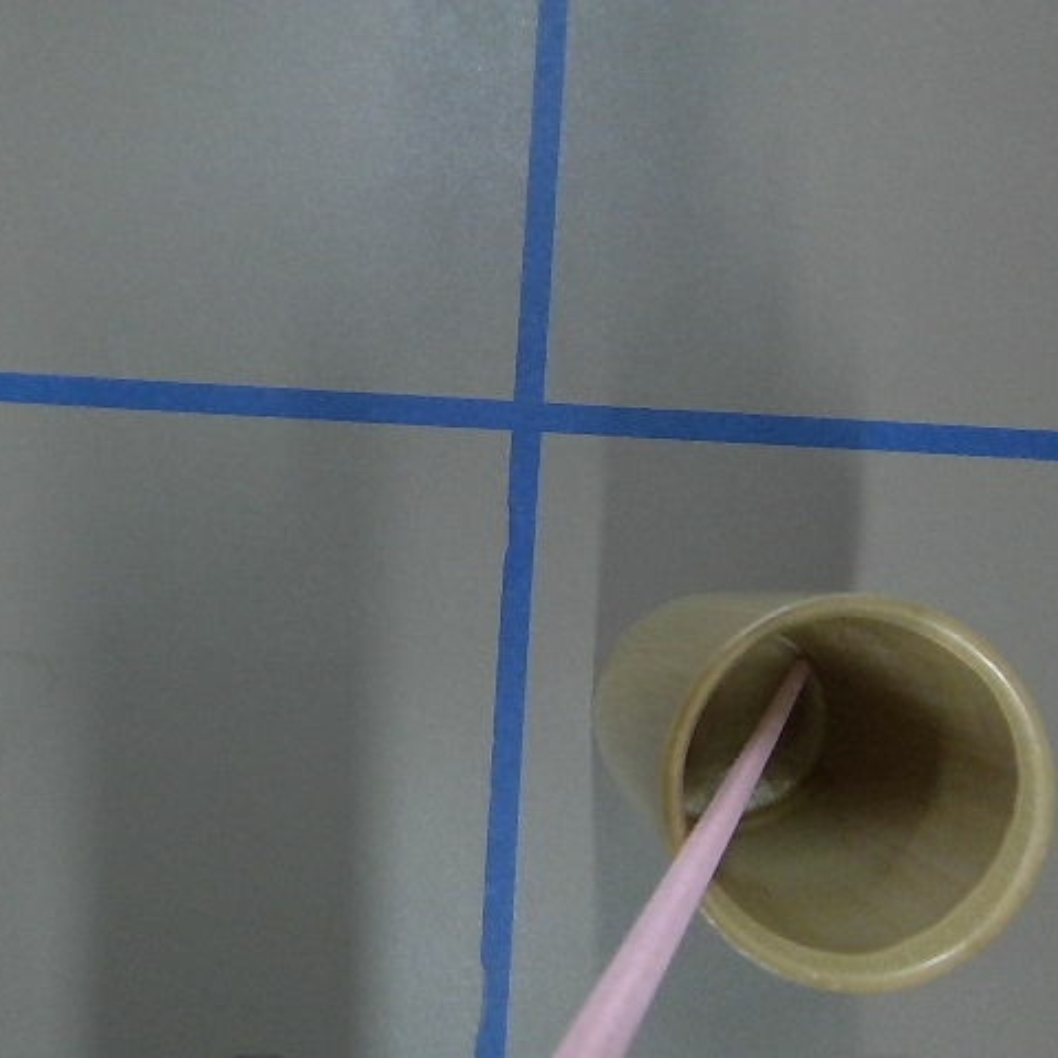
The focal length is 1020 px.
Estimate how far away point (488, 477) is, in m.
0.343
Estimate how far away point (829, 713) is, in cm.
32.6
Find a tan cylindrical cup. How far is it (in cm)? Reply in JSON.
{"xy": [887, 849], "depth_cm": 25.3}
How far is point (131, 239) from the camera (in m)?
0.346
